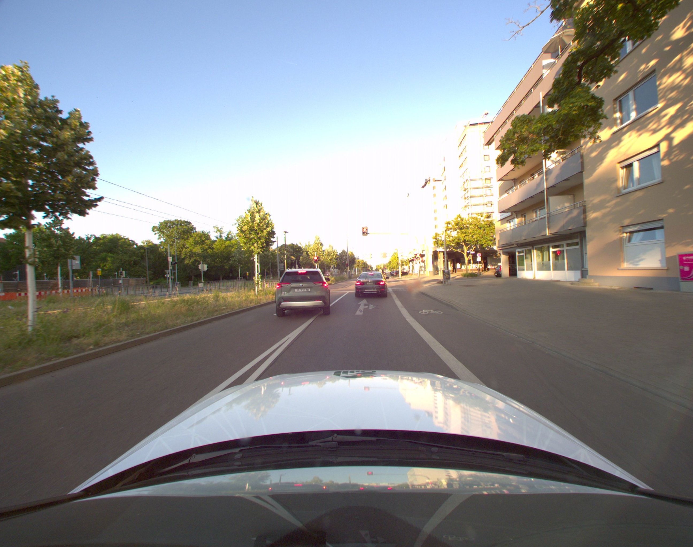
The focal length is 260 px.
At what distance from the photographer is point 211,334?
6383 mm

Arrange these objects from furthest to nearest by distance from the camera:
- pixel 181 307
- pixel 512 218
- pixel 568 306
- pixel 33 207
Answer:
pixel 512 218, pixel 181 307, pixel 568 306, pixel 33 207

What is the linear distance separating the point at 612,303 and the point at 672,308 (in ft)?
4.30

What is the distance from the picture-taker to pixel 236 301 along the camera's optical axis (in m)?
11.9

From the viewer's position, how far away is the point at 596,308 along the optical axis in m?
7.42

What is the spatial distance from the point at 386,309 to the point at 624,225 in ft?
36.4

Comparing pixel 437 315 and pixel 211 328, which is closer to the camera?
pixel 211 328

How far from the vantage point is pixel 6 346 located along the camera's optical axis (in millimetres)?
5101

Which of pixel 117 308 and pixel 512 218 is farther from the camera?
pixel 512 218

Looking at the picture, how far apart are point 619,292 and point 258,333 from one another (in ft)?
40.9

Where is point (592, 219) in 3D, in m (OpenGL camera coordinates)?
(11.89, 2.55, -12.79)

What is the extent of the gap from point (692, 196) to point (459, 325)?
949 cm

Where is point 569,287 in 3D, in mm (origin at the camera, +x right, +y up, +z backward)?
(10496, -720, -12471)

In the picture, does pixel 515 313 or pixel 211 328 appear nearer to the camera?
pixel 211 328

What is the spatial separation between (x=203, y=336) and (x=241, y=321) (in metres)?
1.76

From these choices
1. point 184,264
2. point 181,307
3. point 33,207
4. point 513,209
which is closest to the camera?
point 33,207

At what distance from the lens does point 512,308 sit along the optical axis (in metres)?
8.56

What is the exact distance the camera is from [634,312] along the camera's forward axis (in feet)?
21.5

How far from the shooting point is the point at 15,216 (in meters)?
5.95

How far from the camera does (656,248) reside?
32.9 feet

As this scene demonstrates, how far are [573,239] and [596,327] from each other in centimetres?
1413

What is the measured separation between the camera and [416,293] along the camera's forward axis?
16502mm

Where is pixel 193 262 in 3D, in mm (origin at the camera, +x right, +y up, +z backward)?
(-38826, 2205, -63799)
